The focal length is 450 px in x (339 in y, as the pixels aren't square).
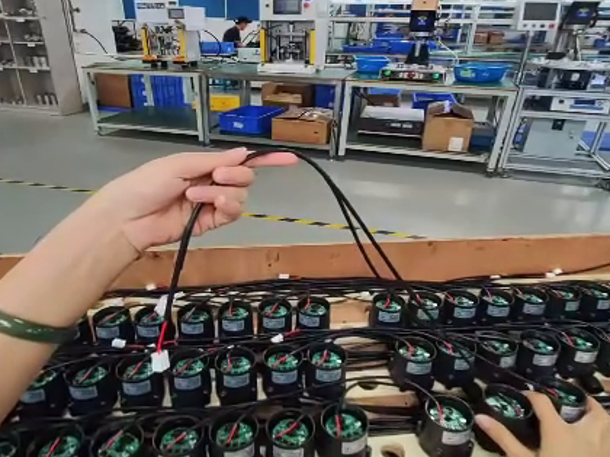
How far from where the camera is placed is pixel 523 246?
849 millimetres

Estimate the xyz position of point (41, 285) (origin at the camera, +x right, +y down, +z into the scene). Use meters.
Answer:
(-0.155, 0.042, 0.279)

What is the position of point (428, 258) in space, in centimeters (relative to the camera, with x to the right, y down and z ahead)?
(21.5, 6.4, 83.5)

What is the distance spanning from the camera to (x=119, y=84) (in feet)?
16.85

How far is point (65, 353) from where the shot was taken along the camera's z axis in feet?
2.05

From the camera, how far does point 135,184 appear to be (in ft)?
0.94

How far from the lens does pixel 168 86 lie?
4849mm

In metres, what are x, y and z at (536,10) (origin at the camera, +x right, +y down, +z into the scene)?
(1.594, -1.967, 2.798)

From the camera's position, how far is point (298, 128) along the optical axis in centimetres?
322.7

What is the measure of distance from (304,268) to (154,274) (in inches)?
9.78

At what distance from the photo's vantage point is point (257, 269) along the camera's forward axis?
0.79 meters

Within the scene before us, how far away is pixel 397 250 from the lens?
0.81m

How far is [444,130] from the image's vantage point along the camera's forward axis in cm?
312.7
